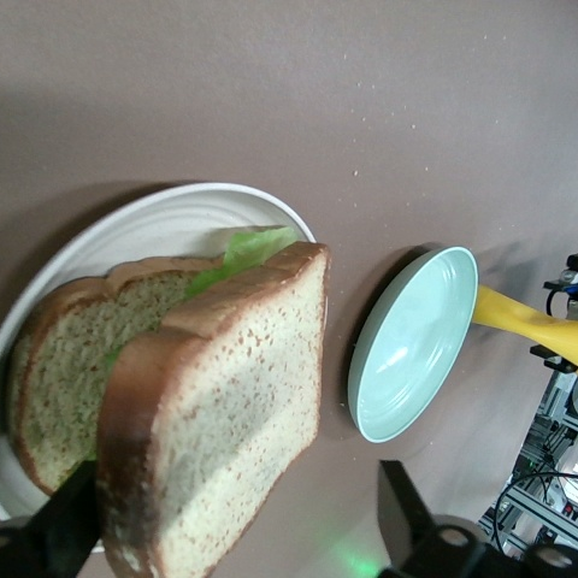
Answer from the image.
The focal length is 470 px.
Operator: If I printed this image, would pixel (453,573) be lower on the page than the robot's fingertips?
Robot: Yes.
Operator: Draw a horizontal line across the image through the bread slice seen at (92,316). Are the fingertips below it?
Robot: Yes.
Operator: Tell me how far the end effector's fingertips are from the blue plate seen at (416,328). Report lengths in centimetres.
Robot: 34.3
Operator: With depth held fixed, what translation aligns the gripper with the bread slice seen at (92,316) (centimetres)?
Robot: left 6.4 / up 5.1
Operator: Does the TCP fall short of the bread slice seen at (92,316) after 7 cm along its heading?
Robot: No.
